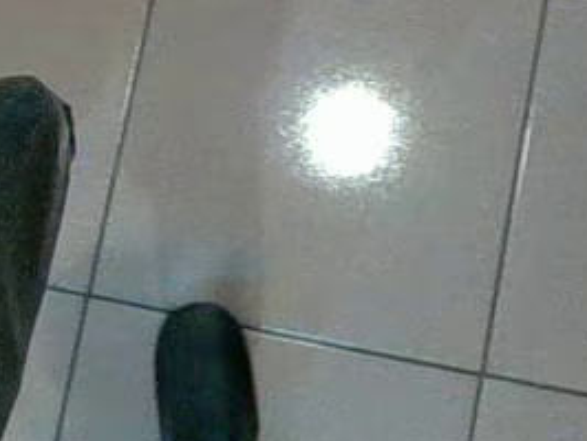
**Report the depth value at the spot at pixel x=137, y=73. I need it in inches. Format: JSON**
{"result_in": 26.2}

**Report the depth value at the spot at pixel x=570, y=380. I need it in inches. Format: JSON**
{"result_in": 26.6}

**What distance is there between the spot at pixel x=369, y=252 and the spot at pixel x=155, y=42 (inches)? Format: JSON**
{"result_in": 8.9}

**Judging from the image, how far is the spot at pixel x=69, y=373 from the spot at pixel x=415, y=144 (inches)? Format: JSON**
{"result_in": 12.1}

**Q: distance between the spot at pixel x=137, y=73 and the spot at pixel x=570, y=380 (inches)? Format: JSON**
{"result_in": 15.4}

